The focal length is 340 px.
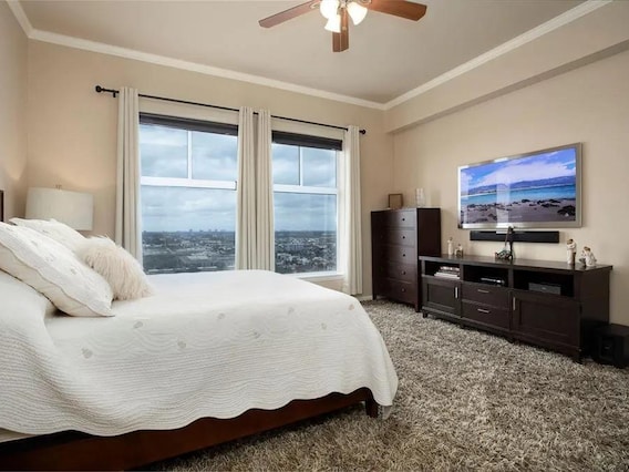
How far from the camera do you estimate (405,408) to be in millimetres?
1905

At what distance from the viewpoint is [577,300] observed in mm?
2626

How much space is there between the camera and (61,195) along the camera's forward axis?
8.47ft

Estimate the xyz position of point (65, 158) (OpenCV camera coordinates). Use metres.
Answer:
(-2.38, -0.73, 3.12)

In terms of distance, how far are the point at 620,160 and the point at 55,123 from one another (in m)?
4.96

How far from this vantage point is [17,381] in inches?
41.0

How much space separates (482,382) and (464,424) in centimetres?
59

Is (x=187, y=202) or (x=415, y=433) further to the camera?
(x=187, y=202)

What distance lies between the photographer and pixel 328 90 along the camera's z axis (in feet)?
14.5

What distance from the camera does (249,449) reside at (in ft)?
5.01

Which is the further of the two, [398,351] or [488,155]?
[488,155]

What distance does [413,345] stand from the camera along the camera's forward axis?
2.96 metres

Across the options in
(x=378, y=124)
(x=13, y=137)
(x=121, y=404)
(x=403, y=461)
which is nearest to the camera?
(x=121, y=404)

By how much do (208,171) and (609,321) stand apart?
13.3ft

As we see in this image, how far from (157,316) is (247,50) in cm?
299

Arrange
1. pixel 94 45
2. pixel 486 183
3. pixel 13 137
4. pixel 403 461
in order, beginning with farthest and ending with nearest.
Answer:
pixel 486 183, pixel 94 45, pixel 13 137, pixel 403 461

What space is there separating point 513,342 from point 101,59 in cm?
470

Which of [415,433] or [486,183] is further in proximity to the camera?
[486,183]

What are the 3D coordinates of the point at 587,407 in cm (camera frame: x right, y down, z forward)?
(153, 96, 195)

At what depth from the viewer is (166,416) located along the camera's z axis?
4.24ft

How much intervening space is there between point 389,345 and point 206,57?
339cm

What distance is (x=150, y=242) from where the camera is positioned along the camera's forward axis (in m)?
3.58

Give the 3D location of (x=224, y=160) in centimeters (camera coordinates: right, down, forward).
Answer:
(-107, -89, 392)
